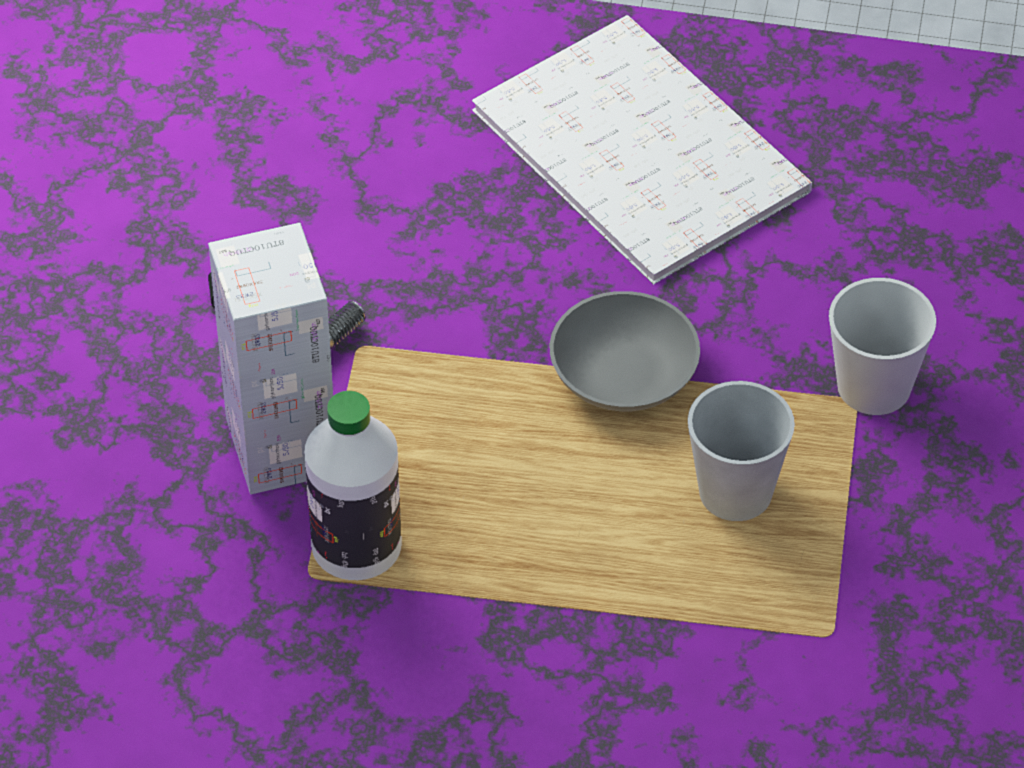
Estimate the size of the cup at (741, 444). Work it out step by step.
Physical span ≈ 10.4 cm
Endpoints: (741, 381), (741, 520)
Span in pixels = 520 - 381 = 139 px
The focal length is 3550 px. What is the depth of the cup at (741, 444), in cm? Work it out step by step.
Distance from the camera = focal length · physical span / span in pixels = 3550 · 10.4 / 139 = 265.6 cm
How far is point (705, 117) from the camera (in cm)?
287.9
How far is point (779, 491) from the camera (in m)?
2.651
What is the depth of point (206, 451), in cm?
267.7
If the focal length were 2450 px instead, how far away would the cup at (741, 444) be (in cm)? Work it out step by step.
Distance from the camera = focal length · physical span / span in pixels = 2450 · 10.4 / 139 = 183.3 cm
